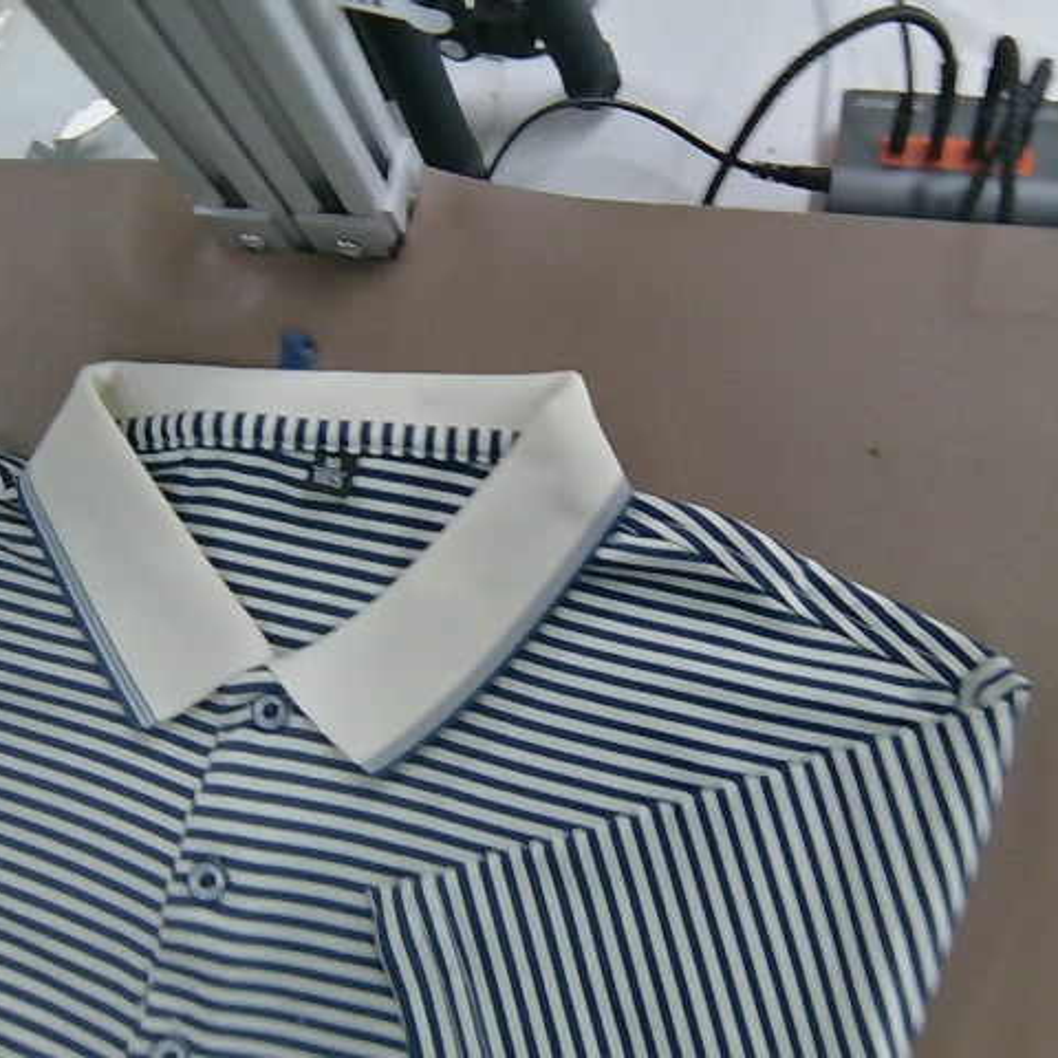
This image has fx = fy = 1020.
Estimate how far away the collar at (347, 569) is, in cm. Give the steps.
True span: about 16.1 cm
Edge pixels: (56, 563), (572, 574)
Apparent span = sqrt((572 - 56)^2 + (574 - 563)^2) = 516 px
Distance = focal length * true span / apparent span = 1020 * 16.1 / 516 = 31.8 cm
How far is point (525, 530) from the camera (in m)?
0.302
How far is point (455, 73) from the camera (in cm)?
47.0
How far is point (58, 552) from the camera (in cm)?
31.7
